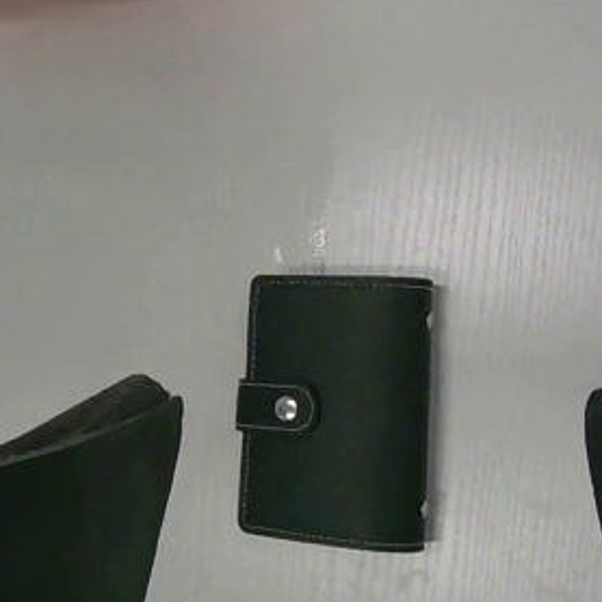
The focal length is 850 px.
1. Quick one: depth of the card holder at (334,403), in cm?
32.5
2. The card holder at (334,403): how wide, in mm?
77
